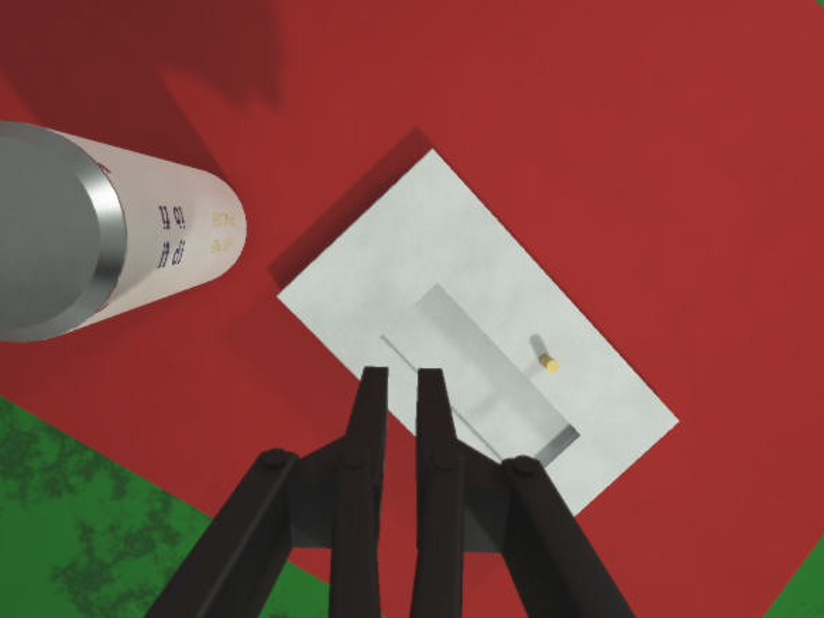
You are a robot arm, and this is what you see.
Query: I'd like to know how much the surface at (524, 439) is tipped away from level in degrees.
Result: 0
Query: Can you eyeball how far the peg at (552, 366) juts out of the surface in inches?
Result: 0.5
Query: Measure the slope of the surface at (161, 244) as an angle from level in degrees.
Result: 90
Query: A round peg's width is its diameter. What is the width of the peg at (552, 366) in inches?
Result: 0.2
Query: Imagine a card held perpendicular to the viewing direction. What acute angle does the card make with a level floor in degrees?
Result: 10
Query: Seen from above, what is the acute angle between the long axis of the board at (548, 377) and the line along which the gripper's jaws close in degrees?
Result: 45
